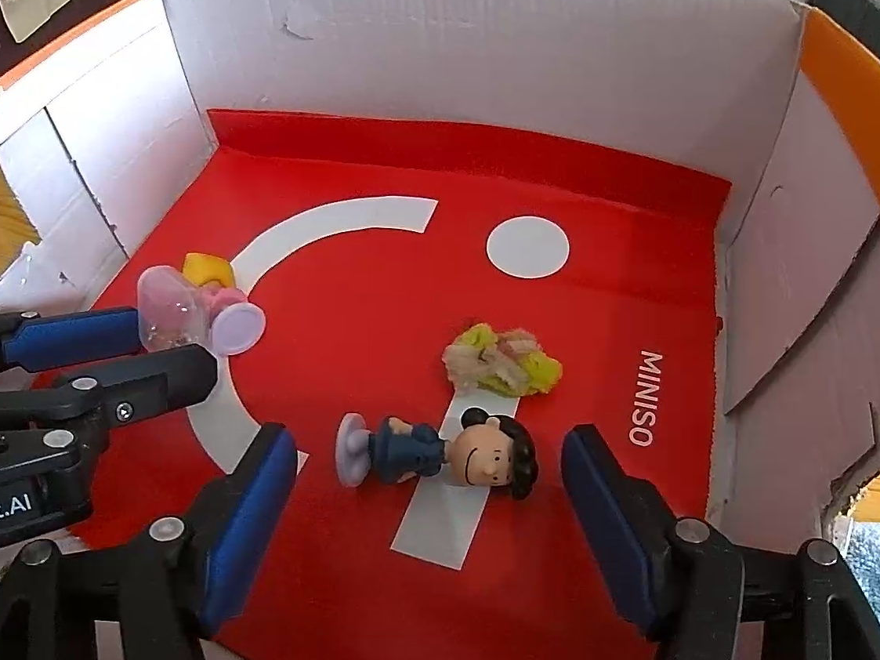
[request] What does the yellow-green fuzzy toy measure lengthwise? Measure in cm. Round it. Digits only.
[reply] 4
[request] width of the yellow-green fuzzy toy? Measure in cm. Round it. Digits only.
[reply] 2
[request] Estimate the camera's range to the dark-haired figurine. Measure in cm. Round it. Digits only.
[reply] 12
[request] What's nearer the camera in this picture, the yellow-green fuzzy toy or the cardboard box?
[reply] yellow-green fuzzy toy
